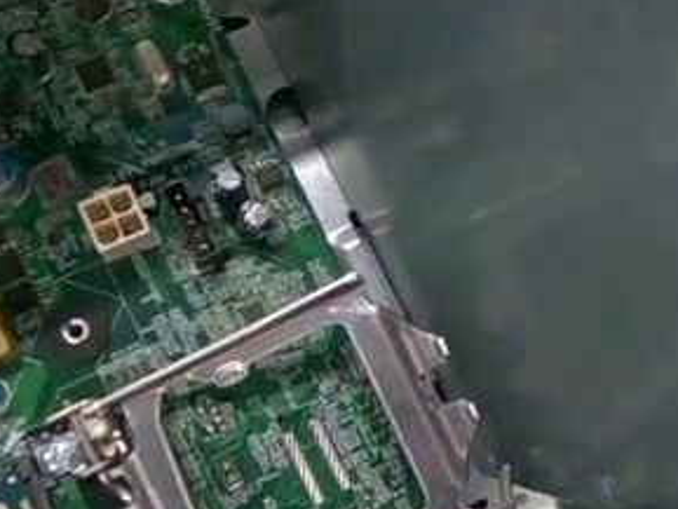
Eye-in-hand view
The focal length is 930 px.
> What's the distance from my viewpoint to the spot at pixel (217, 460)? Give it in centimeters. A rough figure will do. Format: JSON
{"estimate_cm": 18}
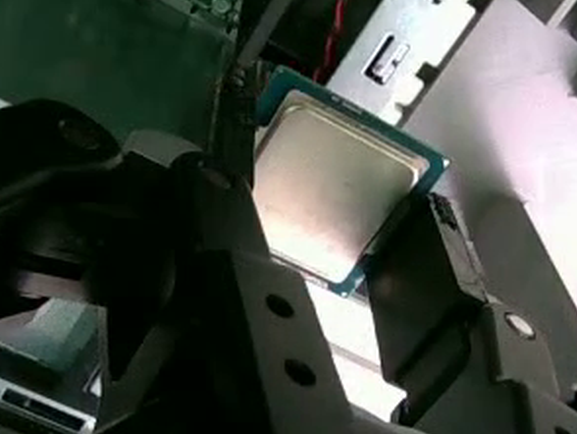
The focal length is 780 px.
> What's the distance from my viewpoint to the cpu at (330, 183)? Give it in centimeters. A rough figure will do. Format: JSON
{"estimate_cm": 15}
